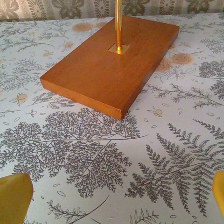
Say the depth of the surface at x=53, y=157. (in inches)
7.2 inches
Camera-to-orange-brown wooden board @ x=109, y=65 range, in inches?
9.7 inches
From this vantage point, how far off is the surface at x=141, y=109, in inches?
8.5 inches
